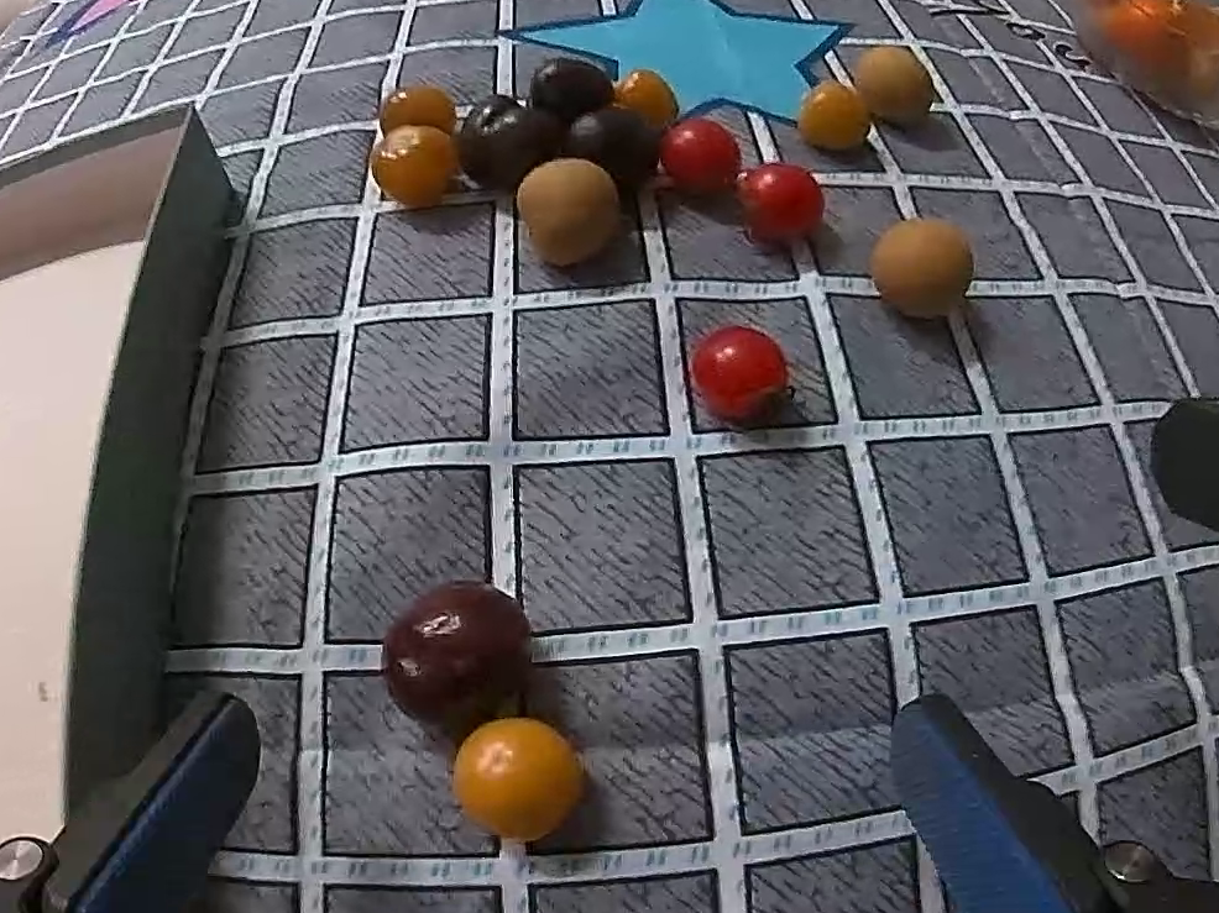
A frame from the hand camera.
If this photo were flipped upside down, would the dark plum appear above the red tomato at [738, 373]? yes
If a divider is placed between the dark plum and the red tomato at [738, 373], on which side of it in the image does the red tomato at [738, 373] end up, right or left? right
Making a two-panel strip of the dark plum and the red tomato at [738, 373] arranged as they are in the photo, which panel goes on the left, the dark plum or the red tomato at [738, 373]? the dark plum
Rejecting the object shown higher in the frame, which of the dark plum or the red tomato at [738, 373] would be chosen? the dark plum
